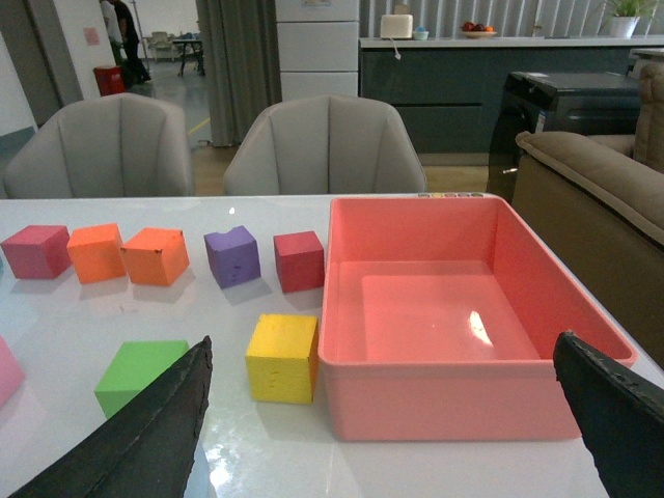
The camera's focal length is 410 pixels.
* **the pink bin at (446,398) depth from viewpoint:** 33.1 cm.
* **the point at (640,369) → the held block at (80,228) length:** Not in frame.
